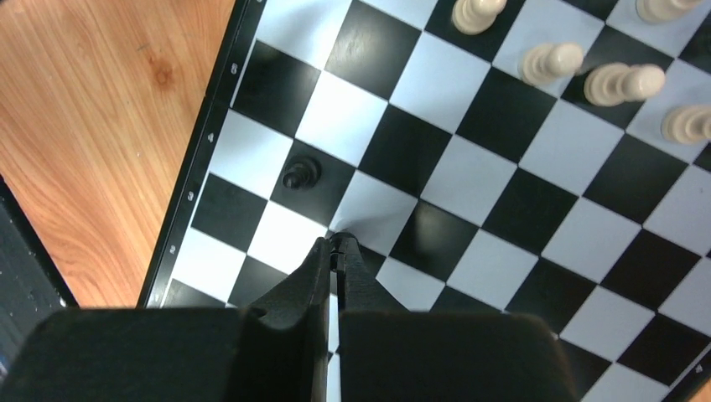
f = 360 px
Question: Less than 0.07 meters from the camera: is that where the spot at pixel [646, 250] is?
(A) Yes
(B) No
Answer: (B)

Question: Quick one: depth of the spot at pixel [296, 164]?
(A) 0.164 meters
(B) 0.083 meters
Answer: (A)

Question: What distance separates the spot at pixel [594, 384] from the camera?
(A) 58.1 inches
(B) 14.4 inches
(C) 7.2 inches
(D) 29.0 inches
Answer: (C)

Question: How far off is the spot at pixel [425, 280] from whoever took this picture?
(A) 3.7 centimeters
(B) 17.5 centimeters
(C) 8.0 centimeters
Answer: (B)

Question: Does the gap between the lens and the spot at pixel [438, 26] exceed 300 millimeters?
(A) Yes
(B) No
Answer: (B)

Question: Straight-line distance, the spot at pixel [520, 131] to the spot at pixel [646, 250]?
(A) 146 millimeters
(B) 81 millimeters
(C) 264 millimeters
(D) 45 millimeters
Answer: (B)

